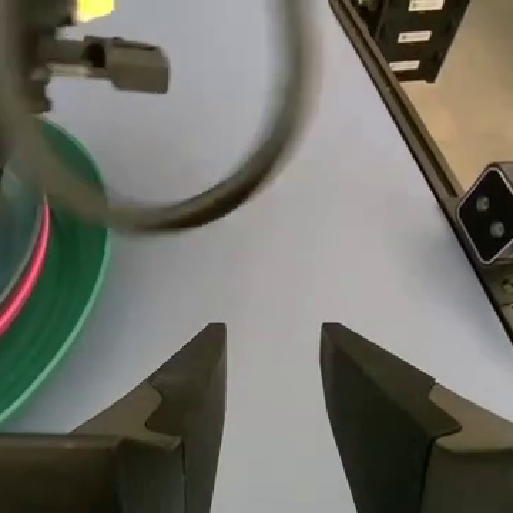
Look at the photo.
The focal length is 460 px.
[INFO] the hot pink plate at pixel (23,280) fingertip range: 15.4 centimeters
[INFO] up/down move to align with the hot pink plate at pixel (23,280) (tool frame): down: 2.8 centimeters
